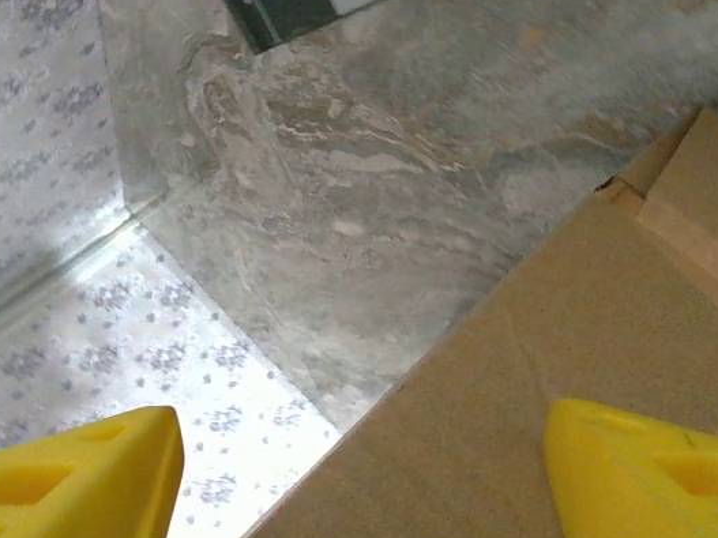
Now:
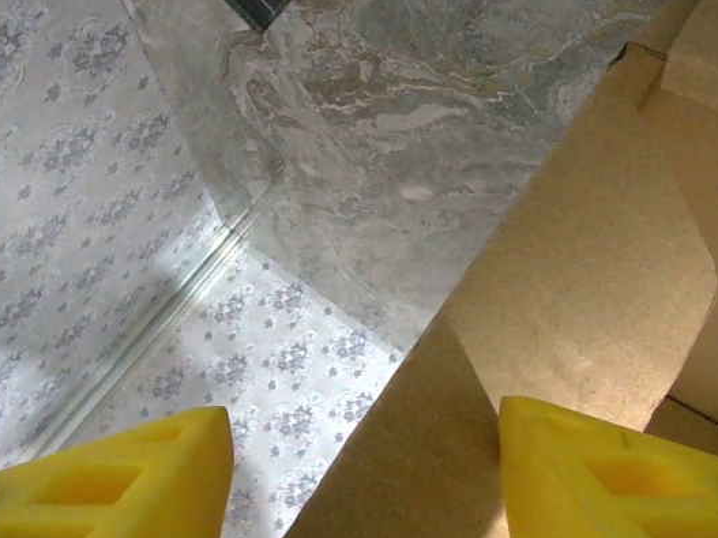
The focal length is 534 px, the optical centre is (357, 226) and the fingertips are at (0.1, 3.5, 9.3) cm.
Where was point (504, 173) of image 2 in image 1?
[438, 232]
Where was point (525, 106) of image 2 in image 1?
[475, 181]
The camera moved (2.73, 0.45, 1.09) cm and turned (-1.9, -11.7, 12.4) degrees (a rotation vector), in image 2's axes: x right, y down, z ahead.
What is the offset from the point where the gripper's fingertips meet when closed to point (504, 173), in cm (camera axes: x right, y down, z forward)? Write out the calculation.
In image 1: (438, 232)
Lens distortion: small
With the camera's turn undone = (438, 232) rotated by (1.9, 11.7, -12.4) degrees = (551, 183)
Parallax in x = 551 - 504 = 47 px
Pixels from centre = 551 - 357 = 194 px
Depth = (focal length × move right - pixels from centre × move ahead) / parallax = (534 × 2.73 - 194 × 1.09) / 47 = (1457.82 - 211.46) / 47 = 1246.36 / 47 = 26.5 cm
Right of the camera = (x - centre x) × depth / focal length = (504 - 357) × 26.5 / 534 = 7.3 cm
Down from the camera = (y - centre y) × depth / focal length = (173 - 226) × 26.5 / 534 = -2.6 cm
Offset = (right, down, depth) - fingertips = (7.3, -2.6, 26.5) - (0.1, 3.5, 9.3) = (7.2, -6.1, 17.2) cm
Between the fingers? no
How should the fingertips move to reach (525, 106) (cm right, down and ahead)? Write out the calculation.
In image 1: (475, 181)
Lens distortion: small
With the camera's turn undone = (475, 181) rotated by (1.9, 11.7, -12.4) degrees = (581, 121)
Parallax in x = 581 - 525 = 56 px
Pixels from centre = 581 - 357 = 224 px
Depth = (focal length × move right - pixels from centre × move ahead) / parallax = (534 × 2.73 - 224 × 1.09) / 56 = (1457.82 - 244.16) / 56 = 1213.66 / 56 = 21.7 cm
Right of the camera = (x - centre x) × depth / focal length = (525 - 357) × 21.7 / 534 = 6.8 cm
Down from the camera = (y - centre y) × depth / focal length = (106 - 226) × 21.7 / 534 = -4.9 cm
Offset = (right, down, depth) - fingertips = (6.8, -4.9, 21.7) - (0.1, 3.5, 9.3) = (6.7, -8.4, 12.4) cm
Between the fingers? no
